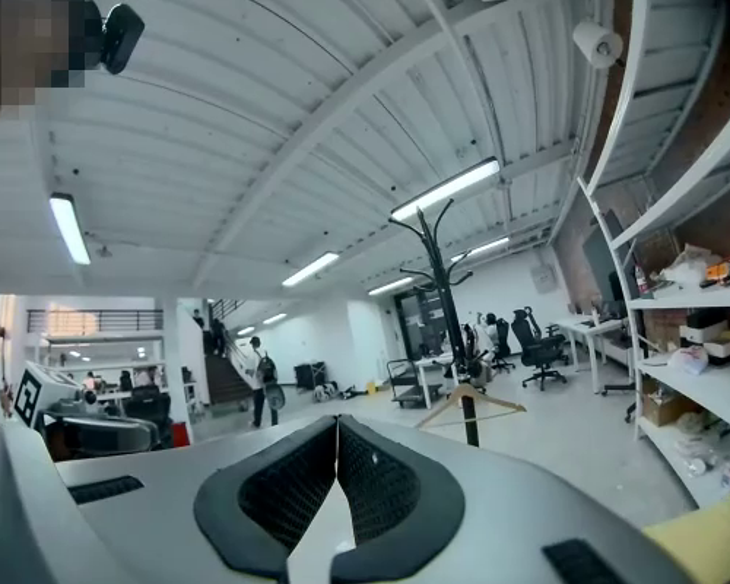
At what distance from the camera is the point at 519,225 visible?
12.967ft

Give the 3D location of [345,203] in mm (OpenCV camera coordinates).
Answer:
(-224, -1088, 2623)

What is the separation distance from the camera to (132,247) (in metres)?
1.929

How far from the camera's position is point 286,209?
242.0cm

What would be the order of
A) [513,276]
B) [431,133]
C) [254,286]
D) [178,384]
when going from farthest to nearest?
1. [513,276]
2. [254,286]
3. [178,384]
4. [431,133]

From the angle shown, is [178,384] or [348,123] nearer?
[348,123]

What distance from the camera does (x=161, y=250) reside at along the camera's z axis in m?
2.227

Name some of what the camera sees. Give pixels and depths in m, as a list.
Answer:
- rack (446, 298): 0.907 m

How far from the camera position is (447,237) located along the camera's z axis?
170.50 inches

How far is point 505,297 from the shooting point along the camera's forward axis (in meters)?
5.008

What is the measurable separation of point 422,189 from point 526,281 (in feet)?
12.880

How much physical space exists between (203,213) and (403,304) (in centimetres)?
442.0

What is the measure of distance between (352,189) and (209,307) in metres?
4.574

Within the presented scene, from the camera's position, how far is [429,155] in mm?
2127

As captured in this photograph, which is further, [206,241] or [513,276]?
[513,276]

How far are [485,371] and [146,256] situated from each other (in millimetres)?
5785

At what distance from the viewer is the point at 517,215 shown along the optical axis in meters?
3.876

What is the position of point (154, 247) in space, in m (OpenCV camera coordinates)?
(-2.754, -0.655, 2.124)
